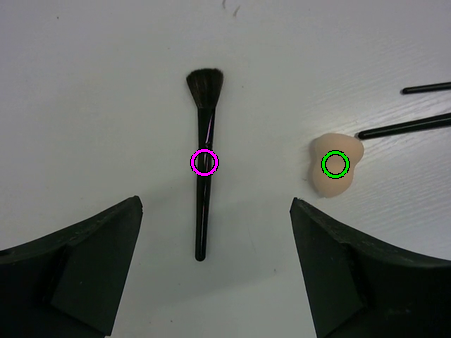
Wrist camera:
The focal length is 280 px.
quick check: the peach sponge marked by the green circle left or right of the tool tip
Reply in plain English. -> To center on the peach sponge marked by the green circle, the arm must translate right.
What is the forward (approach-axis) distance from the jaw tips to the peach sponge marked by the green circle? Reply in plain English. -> Looking down the gripper's axis, the fingertips are behind the peach sponge marked by the green circle by 6.8 cm.
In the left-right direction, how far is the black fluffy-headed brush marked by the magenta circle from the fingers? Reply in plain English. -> The side offset from the fingertips to the black fluffy-headed brush marked by the magenta circle works out to 1.6 cm to the left.
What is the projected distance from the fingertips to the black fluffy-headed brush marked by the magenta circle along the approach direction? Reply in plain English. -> Along the gripper's pointing direction, the black fluffy-headed brush marked by the magenta circle lies ahead of the fingertips by 9.9 cm.
